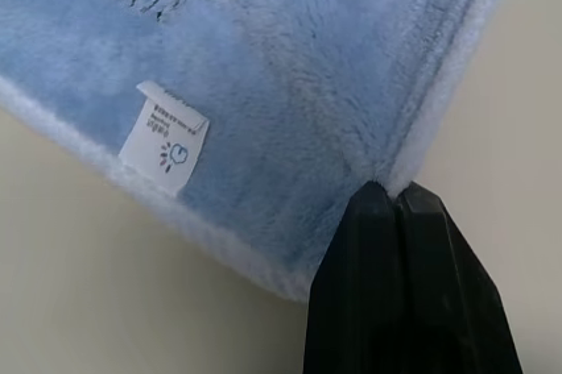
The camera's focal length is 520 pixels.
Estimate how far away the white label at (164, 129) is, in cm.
13.2
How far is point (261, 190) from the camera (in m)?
0.128
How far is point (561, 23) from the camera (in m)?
0.154
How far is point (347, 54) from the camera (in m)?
0.131
